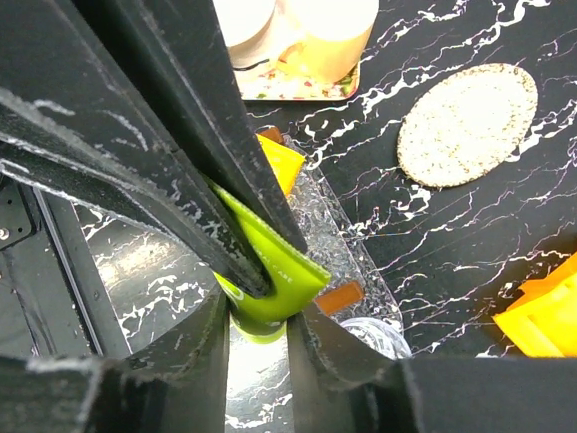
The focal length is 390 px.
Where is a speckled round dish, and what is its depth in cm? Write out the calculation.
Position in the image: (467, 125)
Edges: (404, 171), (531, 78)
Span in the image = √((531 - 404)² + (171 - 78)²) = 157 px
Actual span ≈ 17.7 cm
Depth = focal length · actual span / span in the image = 390 · 17.7 / 157 = 44.0 cm
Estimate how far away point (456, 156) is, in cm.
44.6
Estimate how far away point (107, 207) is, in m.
0.092
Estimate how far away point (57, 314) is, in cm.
46.9
